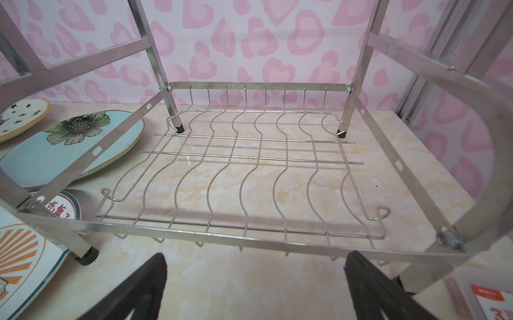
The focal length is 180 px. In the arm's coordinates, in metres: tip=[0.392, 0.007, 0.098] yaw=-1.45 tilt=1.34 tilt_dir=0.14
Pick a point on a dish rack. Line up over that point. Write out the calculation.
Dish rack: at (463, 238)
Going straight down, the gripper lands at: (257, 311)
Gap right in the image ≈ 0.131 m
Gap up in the image ≈ 0.016 m
Image right, in the arm's axes = (cos(yaw), sin(yaw)) = (cos(-1.45), sin(-1.45)) = (0.121, -0.993)
Image up, in the arm's axes = (-sin(yaw), cos(yaw)) = (0.993, 0.121)
Move = gap right × image right + gap up × image up = 0.131 × (0.121, -0.993) + 0.016 × (0.993, 0.121) = (0.032, -0.128) m
Target = tip + move = (0.392, 0.007) + (0.032, -0.128) = (0.424, -0.121) m
Distance to move = √(0.032² + (-0.128)²) = 0.132 m
Lined up before the move (within 0.02 m)? 0.132 ≥ 0.02, so no
